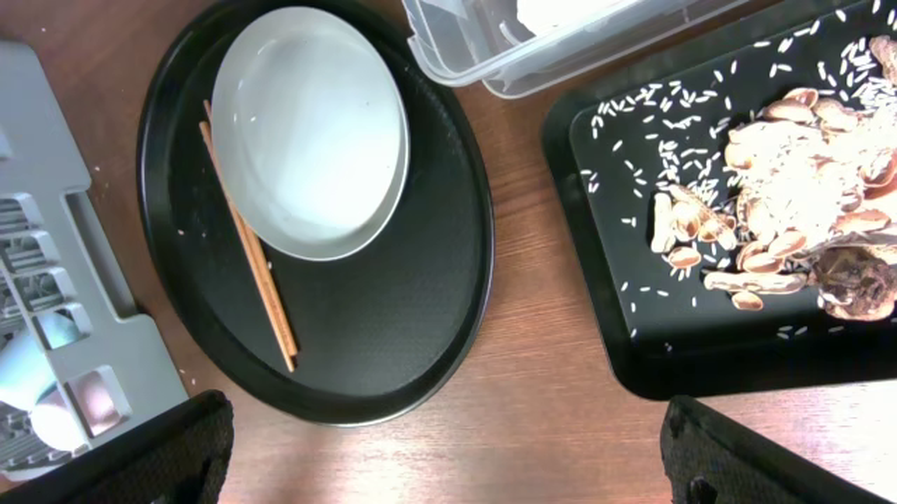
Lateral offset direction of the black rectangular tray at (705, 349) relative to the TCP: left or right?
Right, I think.
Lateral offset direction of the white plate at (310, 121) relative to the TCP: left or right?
Left, I think.
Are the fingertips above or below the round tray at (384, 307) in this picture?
The fingertips appear below the round tray at (384, 307) in the picture.
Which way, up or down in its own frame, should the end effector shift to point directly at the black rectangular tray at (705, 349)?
It's down.
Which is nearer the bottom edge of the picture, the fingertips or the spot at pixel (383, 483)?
The spot at pixel (383, 483) is closer to the bottom edge than the fingertips.
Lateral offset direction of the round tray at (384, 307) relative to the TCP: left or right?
Left, I think.
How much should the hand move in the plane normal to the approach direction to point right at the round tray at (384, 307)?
The gripper should go 5.1 cm left and 12.7 cm down.
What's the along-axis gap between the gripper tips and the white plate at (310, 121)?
Something like 29.8 cm.
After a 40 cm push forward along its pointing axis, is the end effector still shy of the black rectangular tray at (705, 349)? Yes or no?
No.
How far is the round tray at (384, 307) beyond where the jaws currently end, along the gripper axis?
25.0 cm forward.
